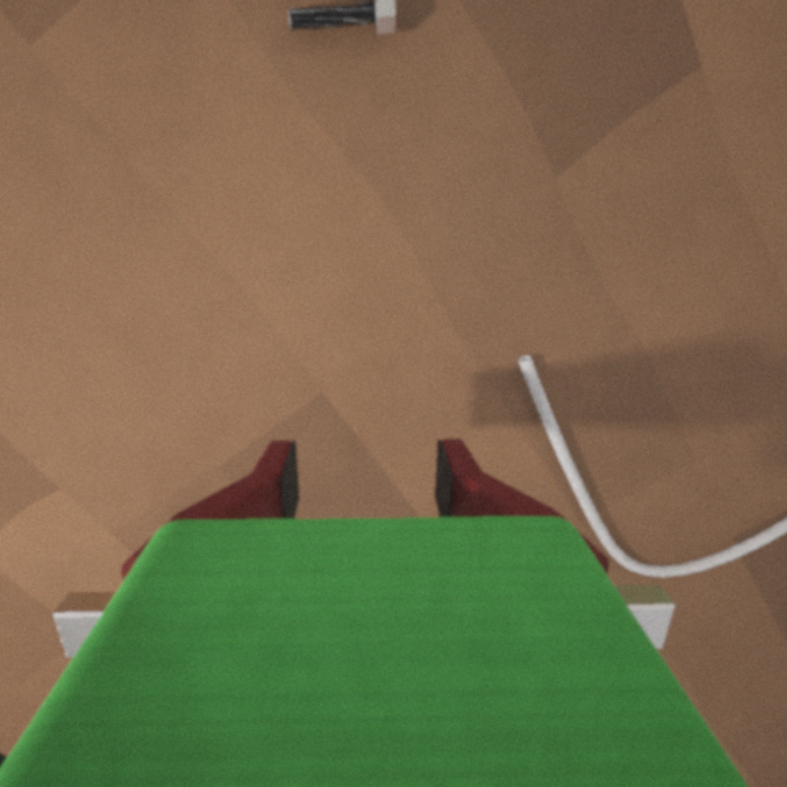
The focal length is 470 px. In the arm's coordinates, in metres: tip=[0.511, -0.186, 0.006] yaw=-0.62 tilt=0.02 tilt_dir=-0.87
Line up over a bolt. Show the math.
Bolt: pixel (346, 15)
Spot straight below the gripper: (364, 406)
Gap right in the picture ≈ -0.004 m
Gap up in the picture ≈ 0.128 m
Picture right, in the arm's axes = (cos(yaw), sin(yaw)) = (cos(-0.62), sin(-0.62)) = (0.814, -0.581)
Picture up, in the arm's axes = (-sin(yaw), cos(yaw)) = (0.581, 0.814)
Move = gap right × picture right + gap up × picture up = -0.004 × (0.814, -0.581) + 0.128 × (0.581, 0.814) = (0.071, 0.107) m
Target = tip + move = (0.511, -0.186) + (0.071, 0.107) = (0.582, -0.079) m
Length of the move = √(0.071² + 0.107²) = 0.128 m
Already lined up (within 0.02 m)? 0.128 ≥ 0.02, so no
